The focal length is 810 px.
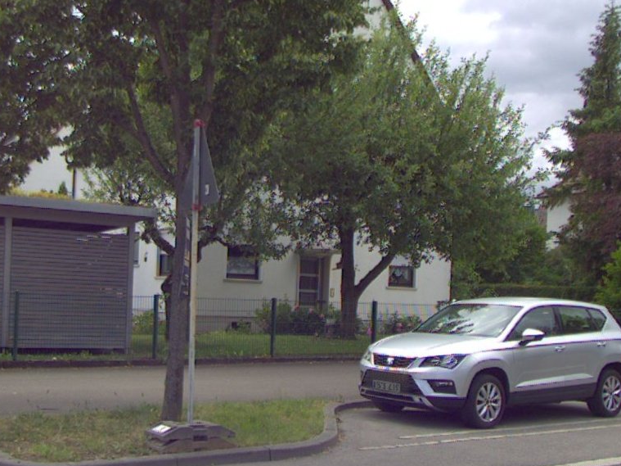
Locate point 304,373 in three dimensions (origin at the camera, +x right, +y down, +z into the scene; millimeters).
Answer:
(-116, 2222, 13306)

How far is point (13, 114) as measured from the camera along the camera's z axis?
908 centimetres

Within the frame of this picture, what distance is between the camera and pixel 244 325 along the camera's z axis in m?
21.5

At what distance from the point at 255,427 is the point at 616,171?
25484mm

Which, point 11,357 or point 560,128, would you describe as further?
point 560,128

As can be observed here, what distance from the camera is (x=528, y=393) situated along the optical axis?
1104 cm

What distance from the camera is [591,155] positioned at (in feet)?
104

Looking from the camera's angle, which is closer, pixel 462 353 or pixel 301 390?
pixel 462 353

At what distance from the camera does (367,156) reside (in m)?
17.7

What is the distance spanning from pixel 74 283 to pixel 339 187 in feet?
19.9

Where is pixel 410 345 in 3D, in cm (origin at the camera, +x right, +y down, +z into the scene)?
(123, 137, 1048)

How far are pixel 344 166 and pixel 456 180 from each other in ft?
8.87

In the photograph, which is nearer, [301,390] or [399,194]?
[301,390]

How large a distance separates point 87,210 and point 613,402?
921 centimetres

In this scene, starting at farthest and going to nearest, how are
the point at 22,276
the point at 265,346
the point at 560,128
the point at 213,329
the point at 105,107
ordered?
the point at 560,128, the point at 213,329, the point at 265,346, the point at 22,276, the point at 105,107

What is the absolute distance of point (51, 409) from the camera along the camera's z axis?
28.0 feet

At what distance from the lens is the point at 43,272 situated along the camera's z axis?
1408 centimetres

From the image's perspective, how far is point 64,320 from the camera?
14206 millimetres

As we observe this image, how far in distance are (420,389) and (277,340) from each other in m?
6.92

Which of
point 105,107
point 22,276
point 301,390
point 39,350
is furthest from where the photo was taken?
point 22,276

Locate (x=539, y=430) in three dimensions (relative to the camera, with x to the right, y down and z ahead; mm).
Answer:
(2625, 2229, 9823)

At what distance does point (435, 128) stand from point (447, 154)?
0.69m

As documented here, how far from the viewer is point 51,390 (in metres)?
9.96
